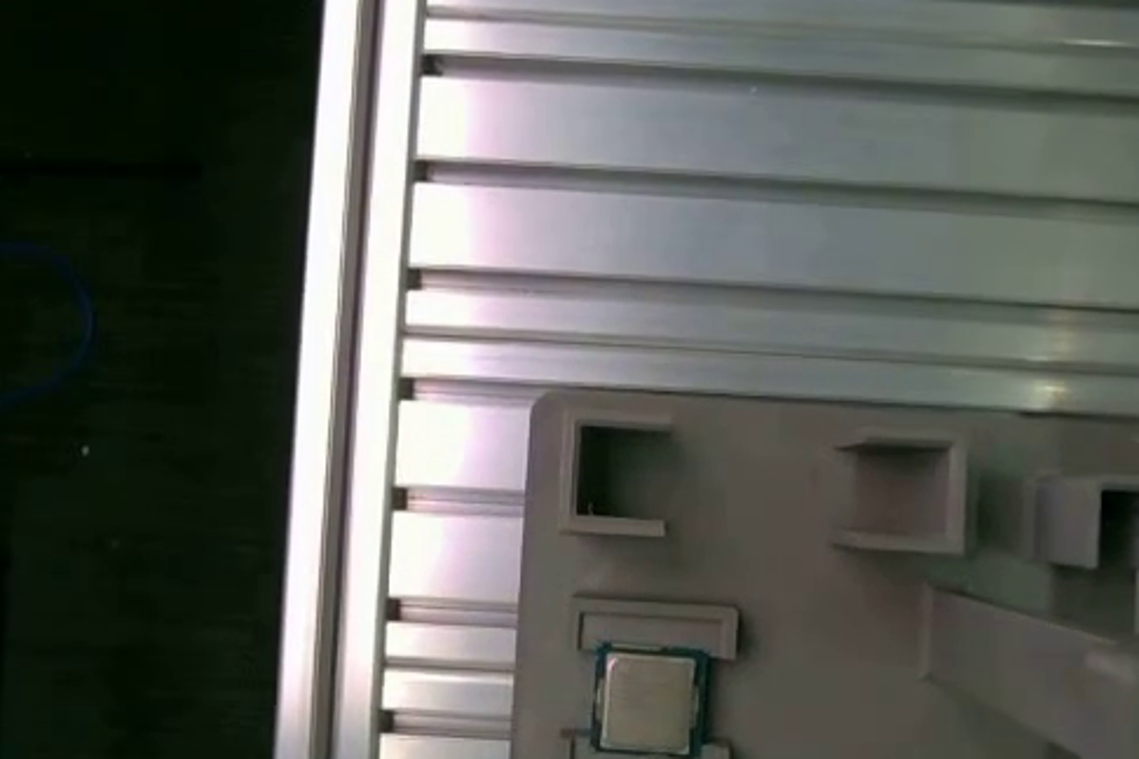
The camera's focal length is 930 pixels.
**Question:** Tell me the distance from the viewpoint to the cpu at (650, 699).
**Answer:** 31.1 cm.

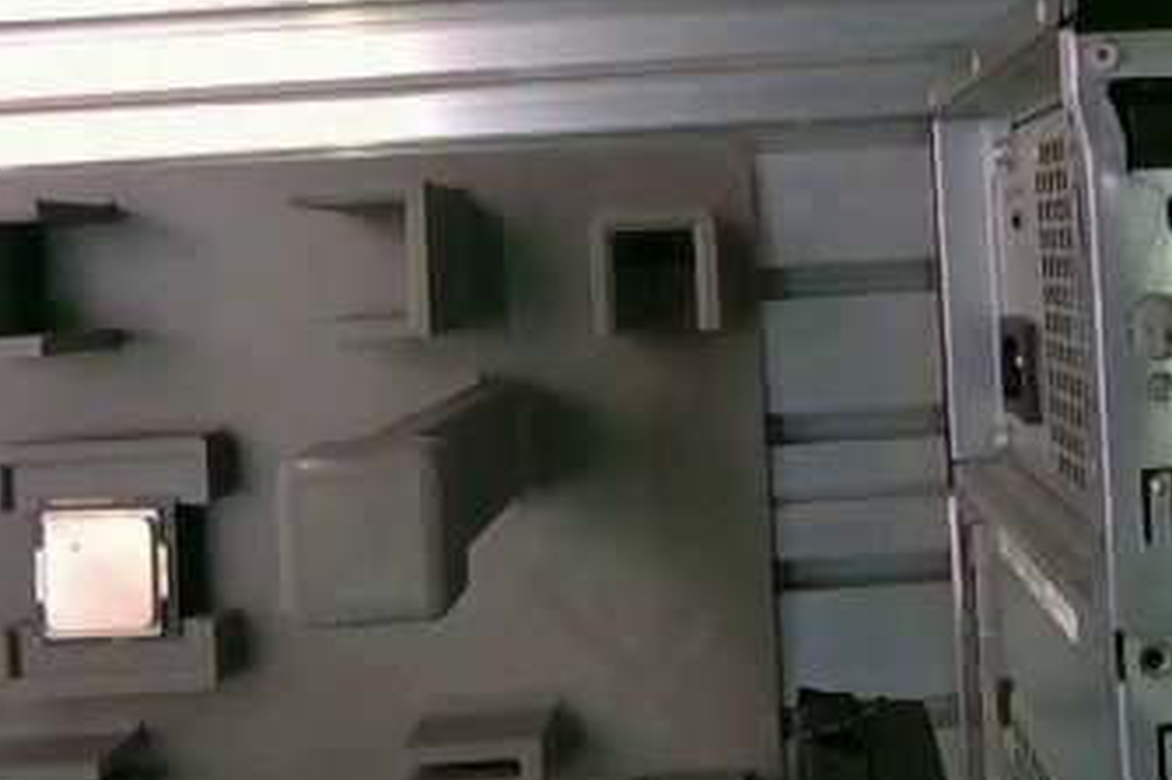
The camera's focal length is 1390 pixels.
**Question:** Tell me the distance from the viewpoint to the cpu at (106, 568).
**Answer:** 35.3 cm.

